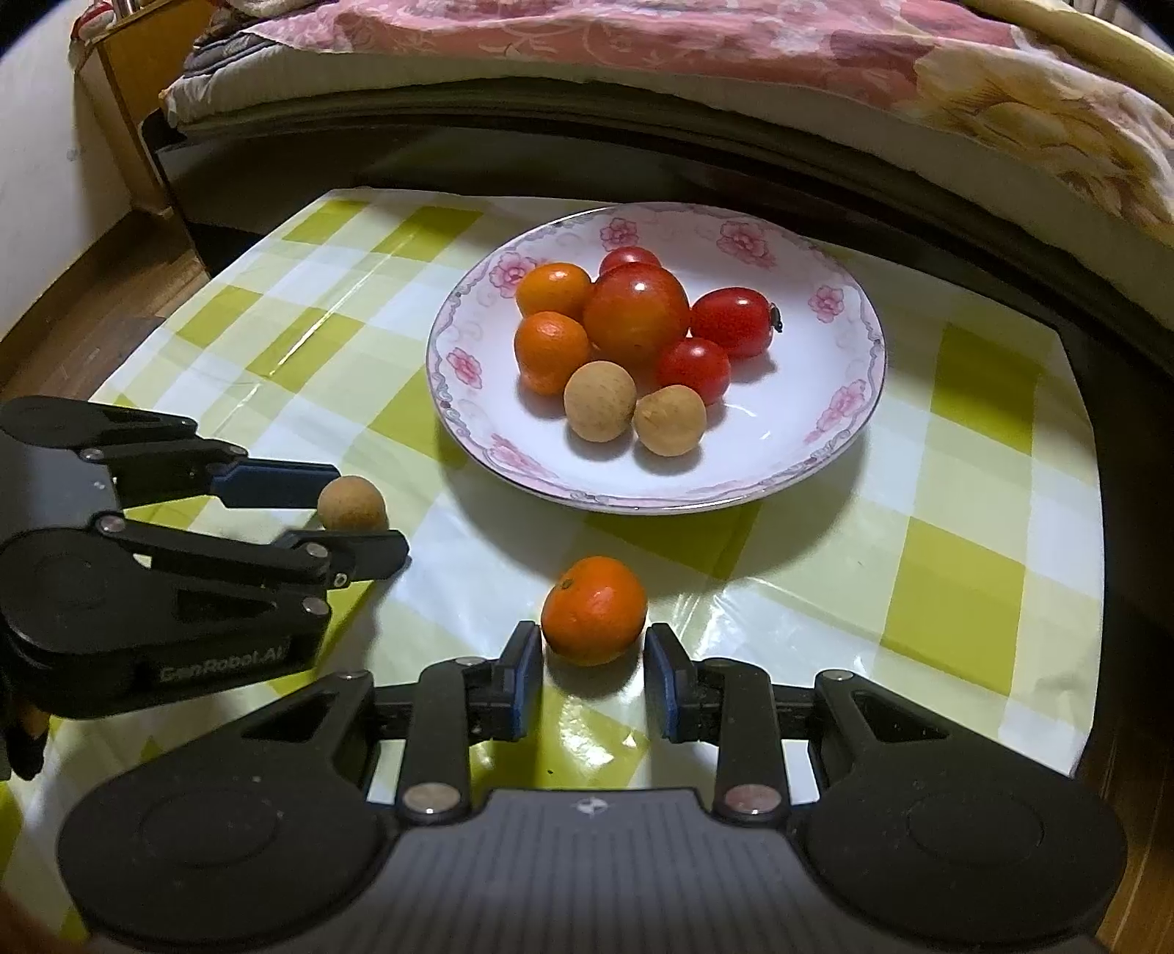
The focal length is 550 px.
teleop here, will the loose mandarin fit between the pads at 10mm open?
no
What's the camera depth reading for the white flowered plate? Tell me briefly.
About 186mm.
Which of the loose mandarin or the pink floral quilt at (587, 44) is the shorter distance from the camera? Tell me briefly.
It's the loose mandarin.
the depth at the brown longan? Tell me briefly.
Depth: 184mm.
